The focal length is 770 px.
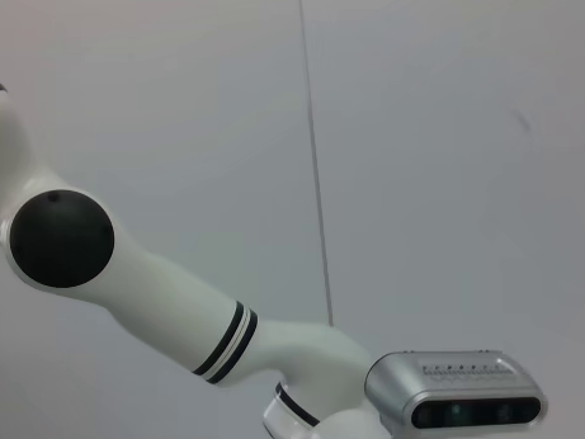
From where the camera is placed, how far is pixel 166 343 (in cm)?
51.5

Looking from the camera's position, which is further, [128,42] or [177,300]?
[128,42]

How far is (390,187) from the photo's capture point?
88.3 cm

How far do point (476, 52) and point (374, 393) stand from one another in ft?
1.761

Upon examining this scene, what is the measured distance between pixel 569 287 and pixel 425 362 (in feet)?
1.561

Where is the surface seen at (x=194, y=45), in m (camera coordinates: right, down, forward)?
(-0.109, -0.194, 0.873)

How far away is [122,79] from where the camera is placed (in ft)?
2.846

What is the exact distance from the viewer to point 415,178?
2.903ft

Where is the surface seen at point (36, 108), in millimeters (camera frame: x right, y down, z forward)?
(-281, -121, 862)

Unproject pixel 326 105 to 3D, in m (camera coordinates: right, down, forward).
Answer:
(0.039, -0.129, 0.880)

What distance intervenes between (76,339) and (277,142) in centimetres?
31.5

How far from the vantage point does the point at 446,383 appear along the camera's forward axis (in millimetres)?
460

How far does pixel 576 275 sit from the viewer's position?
89.3cm

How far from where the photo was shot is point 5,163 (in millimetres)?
485

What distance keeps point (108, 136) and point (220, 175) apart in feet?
0.426

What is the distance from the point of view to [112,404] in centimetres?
86.3

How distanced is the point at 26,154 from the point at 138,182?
370 mm

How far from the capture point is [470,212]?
34.95 inches

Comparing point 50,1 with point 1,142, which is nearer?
point 1,142

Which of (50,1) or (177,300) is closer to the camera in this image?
(177,300)

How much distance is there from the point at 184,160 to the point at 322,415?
40.6 centimetres
